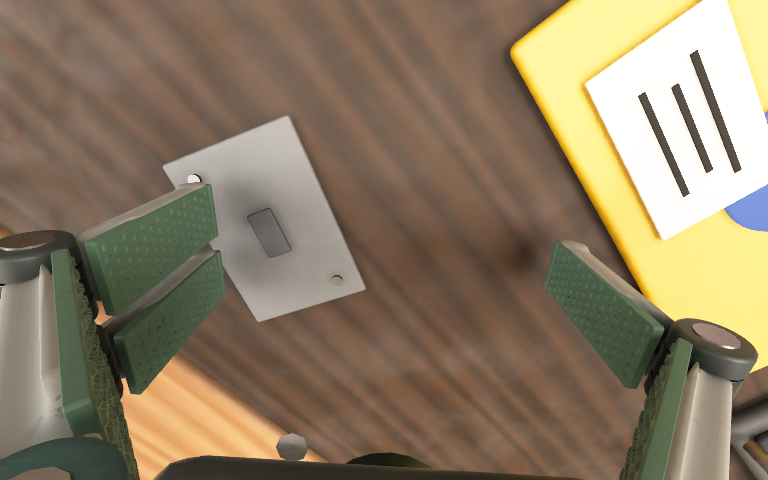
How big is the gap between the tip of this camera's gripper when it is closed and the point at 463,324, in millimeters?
73

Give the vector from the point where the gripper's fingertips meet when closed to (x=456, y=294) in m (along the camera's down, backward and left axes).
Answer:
(0.025, -0.026, -0.041)

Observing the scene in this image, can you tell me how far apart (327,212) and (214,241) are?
0.064 m

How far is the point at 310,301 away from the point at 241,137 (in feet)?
0.311

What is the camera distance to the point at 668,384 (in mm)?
87

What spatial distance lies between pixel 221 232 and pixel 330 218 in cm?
5.9

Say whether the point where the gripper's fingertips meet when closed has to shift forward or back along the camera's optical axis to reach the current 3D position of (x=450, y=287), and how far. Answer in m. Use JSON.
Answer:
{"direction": "forward", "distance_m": 0.024}

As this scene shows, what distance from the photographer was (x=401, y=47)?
0.152m

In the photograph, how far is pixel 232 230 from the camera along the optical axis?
0.185 m

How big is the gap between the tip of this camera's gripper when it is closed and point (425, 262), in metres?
0.029

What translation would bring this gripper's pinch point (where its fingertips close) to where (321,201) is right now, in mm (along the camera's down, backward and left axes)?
(-26, -2, 32)

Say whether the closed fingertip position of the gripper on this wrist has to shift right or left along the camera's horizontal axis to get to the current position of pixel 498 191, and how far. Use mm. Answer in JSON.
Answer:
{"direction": "right", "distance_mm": 57}

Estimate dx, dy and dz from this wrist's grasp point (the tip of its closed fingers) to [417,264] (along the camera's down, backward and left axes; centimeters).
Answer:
(0.7, -1.9, -1.8)

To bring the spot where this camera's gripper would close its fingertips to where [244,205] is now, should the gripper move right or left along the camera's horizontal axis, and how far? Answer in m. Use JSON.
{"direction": "left", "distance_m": 0.072}

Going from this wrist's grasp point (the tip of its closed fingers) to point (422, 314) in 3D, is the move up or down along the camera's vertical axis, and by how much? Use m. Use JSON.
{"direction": "down", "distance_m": 0.037}

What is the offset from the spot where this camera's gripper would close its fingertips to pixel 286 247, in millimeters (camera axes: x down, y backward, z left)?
(-3, -9, 52)

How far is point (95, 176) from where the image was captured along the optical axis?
178 millimetres

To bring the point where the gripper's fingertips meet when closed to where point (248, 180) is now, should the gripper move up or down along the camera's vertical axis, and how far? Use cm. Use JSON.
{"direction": "up", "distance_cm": 3.6}

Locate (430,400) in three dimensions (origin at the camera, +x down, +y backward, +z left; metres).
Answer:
(0.108, -0.235, -0.031)

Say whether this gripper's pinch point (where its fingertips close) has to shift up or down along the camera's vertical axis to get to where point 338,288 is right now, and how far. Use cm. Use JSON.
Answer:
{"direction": "down", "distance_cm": 2.1}
